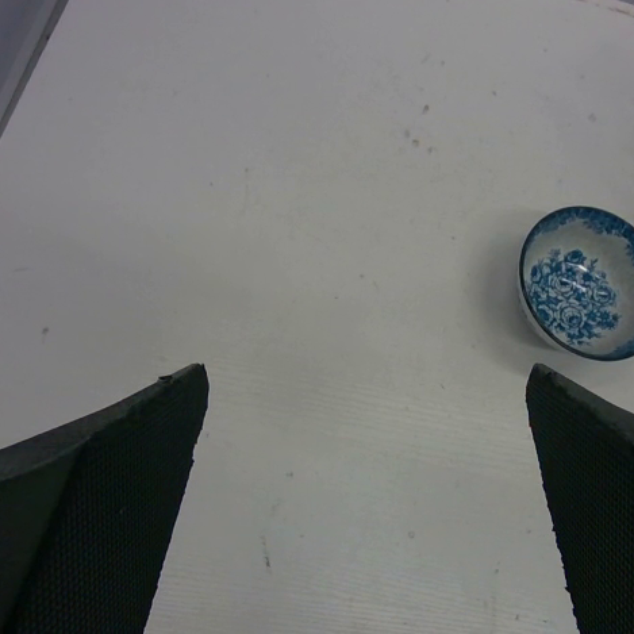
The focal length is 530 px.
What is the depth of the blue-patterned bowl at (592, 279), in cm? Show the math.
Real span ≈ 11.4 cm
Edge pixels: (594, 208), (594, 358)
Apparent span = 358 − 208 = 150 px
Depth = focal length × real span / apparent span = 530 × 11.4 / 150 = 40.3 cm
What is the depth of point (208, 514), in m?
0.34
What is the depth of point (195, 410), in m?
0.13
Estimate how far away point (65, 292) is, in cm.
35.9
